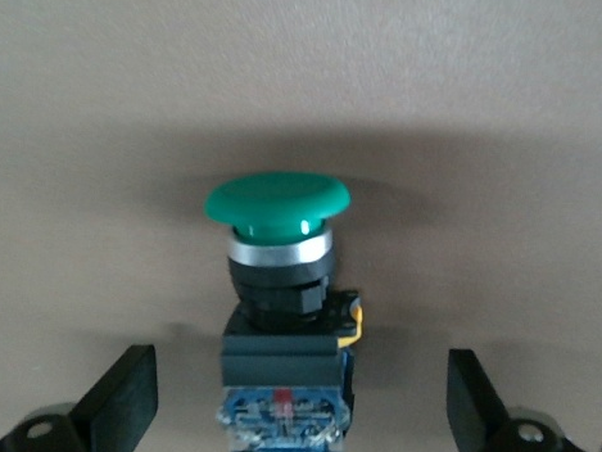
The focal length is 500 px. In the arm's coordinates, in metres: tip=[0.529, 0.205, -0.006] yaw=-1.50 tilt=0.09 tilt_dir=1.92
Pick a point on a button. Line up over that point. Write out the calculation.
Button: at (279, 199)
Going straight down, the gripper lands at: (306, 361)
Error right in the image ≈ -0.002 m
Error up in the image ≈ 0.059 m
Image right, in the arm's axes = (cos(yaw), sin(yaw)) = (cos(-1.50), sin(-1.50)) = (0.071, -0.997)
Image up, in the arm's axes = (-sin(yaw), cos(yaw)) = (0.997, 0.071)
Move = error right × image right + error up × image up = -0.002 × (0.071, -0.997) + 0.059 × (0.997, 0.071) = (0.059, 0.006) m
New position = tip + move = (0.529, 0.205) + (0.059, 0.006) = (0.588, 0.211) m
Distance to move = √(0.059² + 0.006²) = 0.059 m
Lined up already (within 0.02 m)? 0.059 ≥ 0.02, so no
